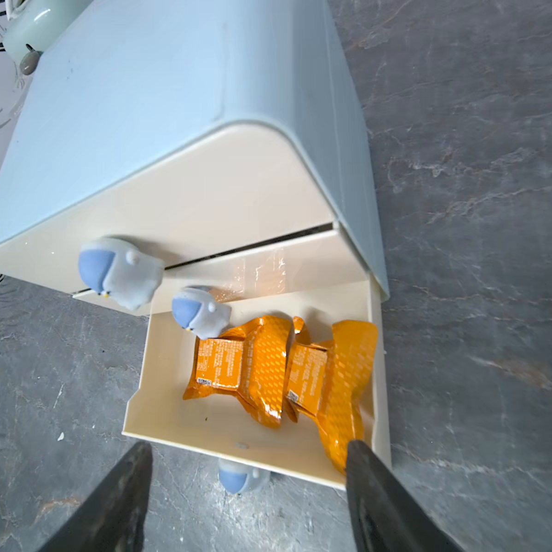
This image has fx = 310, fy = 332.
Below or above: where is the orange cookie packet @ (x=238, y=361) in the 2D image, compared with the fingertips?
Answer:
Above
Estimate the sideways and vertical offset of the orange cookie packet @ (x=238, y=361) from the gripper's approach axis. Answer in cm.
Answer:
Left 0.9 cm, down 6.3 cm
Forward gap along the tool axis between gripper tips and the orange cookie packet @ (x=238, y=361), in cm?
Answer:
11.0 cm
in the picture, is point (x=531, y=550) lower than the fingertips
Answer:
Yes
